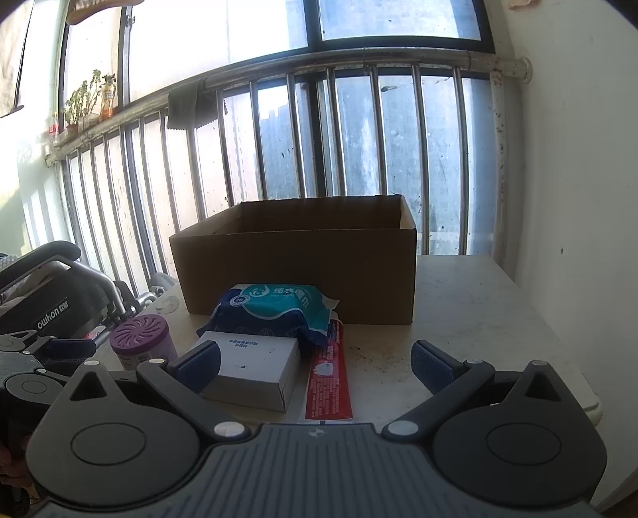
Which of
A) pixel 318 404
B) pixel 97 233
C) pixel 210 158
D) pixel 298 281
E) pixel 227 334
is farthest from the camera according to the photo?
pixel 97 233

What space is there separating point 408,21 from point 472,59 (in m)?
0.258

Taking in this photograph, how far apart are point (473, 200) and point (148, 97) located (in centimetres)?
132.3

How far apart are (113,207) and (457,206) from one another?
1351mm

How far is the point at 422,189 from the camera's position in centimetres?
87.5

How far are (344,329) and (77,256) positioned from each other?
534mm

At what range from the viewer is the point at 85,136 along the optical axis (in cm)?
91.8

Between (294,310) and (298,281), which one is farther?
(298,281)

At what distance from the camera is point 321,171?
35.94 inches

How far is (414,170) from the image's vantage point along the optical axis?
0.862 metres

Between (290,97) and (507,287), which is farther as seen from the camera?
(290,97)

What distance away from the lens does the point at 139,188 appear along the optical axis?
1.025 meters

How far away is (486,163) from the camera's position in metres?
0.866

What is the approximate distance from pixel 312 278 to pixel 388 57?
0.737 meters

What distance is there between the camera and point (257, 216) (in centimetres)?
54.5

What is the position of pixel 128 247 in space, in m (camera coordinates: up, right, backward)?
(0.109, -0.842, -1.118)

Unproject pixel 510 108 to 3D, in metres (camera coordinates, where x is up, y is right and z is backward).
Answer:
(0.495, 0.576, -0.671)

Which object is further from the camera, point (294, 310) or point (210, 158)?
point (210, 158)

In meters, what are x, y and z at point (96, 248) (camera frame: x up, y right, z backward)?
(0.114, -1.084, -1.149)

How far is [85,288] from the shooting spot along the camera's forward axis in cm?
48.1

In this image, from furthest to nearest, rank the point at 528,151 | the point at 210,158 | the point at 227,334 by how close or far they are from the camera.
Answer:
the point at 210,158
the point at 528,151
the point at 227,334

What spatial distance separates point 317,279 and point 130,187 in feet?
3.512

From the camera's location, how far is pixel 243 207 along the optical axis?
54.0cm
